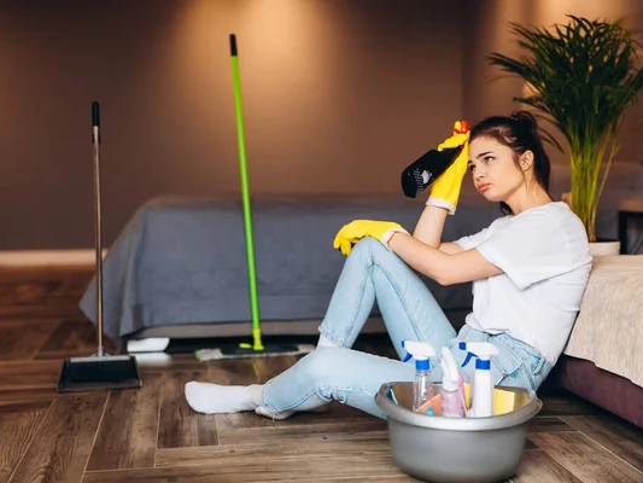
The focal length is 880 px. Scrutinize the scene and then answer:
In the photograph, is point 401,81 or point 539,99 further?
point 401,81

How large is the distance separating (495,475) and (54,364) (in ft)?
5.80

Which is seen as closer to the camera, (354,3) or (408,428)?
(408,428)

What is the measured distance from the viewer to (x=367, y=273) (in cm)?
209

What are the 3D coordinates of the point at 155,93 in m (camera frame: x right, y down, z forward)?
(-1.20, -1.06, 6.34)

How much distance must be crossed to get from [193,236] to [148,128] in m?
3.34

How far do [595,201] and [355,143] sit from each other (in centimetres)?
380

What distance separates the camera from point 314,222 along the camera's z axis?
323 centimetres

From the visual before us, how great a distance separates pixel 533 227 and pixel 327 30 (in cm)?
497

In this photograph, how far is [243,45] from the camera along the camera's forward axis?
6461mm

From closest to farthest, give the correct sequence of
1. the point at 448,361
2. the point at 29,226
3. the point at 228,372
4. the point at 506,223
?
the point at 448,361 < the point at 506,223 < the point at 228,372 < the point at 29,226

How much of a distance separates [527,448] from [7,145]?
5144mm

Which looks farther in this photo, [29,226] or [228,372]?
[29,226]

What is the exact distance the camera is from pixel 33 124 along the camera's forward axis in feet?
20.4

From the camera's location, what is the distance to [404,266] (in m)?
2.08

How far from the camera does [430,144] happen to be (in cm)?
671

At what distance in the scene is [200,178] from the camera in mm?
6423

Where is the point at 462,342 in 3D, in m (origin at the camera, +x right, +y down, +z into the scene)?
(0.30, 0.22, 1.90)

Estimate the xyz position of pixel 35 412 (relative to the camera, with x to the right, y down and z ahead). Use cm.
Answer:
(-76, 45, 234)

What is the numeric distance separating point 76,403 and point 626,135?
2875 millimetres

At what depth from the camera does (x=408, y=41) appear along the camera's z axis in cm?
670

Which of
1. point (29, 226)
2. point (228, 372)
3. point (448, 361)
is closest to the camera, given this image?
point (448, 361)

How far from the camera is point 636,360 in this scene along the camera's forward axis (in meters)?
1.90
